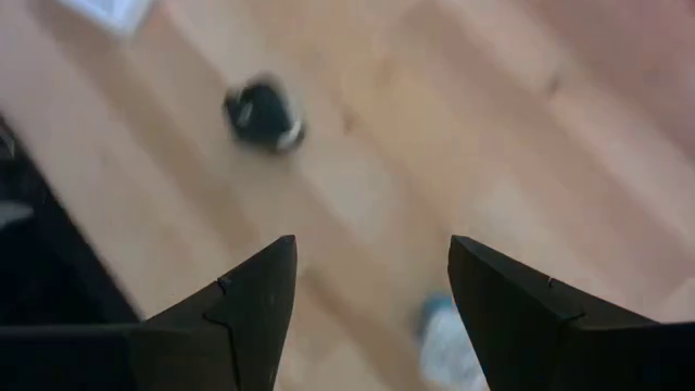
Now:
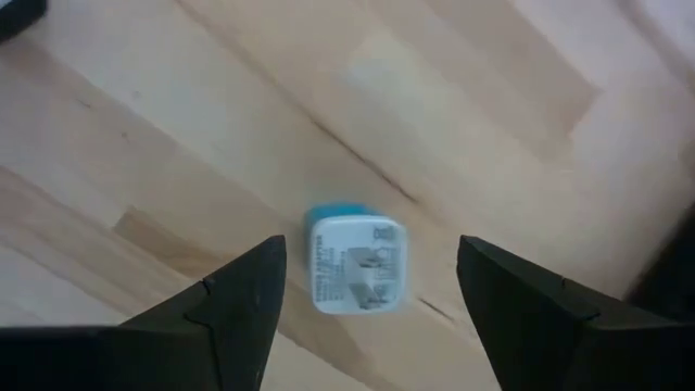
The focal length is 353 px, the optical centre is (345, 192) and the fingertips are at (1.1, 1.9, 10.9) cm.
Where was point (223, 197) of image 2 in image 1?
[369, 270]
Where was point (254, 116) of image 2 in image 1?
[404, 221]
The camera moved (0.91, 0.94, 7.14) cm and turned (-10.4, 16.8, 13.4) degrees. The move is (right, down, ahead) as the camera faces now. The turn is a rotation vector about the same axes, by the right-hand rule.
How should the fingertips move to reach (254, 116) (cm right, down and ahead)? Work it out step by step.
Same point in image 1: (404, 221)
Lens distortion: small
With the camera's turn undone = (404, 221) rotated by (10.4, -16.8, -13.4) degrees = (298, 155)
Parallax in x = 298 - 254 = 44 px
Pixels from centre = 298 - 345 = -47 px
Depth = (focal length * move right - pixels from centre * move ahead) / parallax = (353 * 0.91 - (-47) * 7.14) / 44 = (321.23 - (-335.58)) / 44 = 656.81 / 44 = 14.9 cm
Right of the camera = (x - centre x) * depth / focal length = (254 - 345) * 14.9 / 353 = -3.8 cm
Down from the camera = (y - centre y) * depth / focal length = (116 - 192) * 14.9 / 353 = -3.2 cm
Offset = (right, down, depth) - fingertips = (-3.8, -3.2, 14.9) - (1.1, 1.9, 10.9) = (-4.9, -5.1, 4.0) cm
Would closing now pinch that exact spot? no
